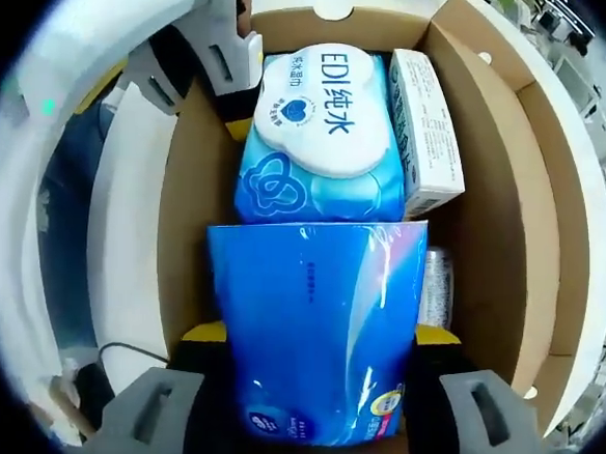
1. Is the camera closer to the surface at (x=451, y=230) than to the surface at (x=473, y=113)?
no
2. Which of the surface at (x=339, y=371) and the surface at (x=266, y=162) is at the front, depth-wise?
the surface at (x=339, y=371)
3. Range to the surface at (x=496, y=230)?
7.7 cm
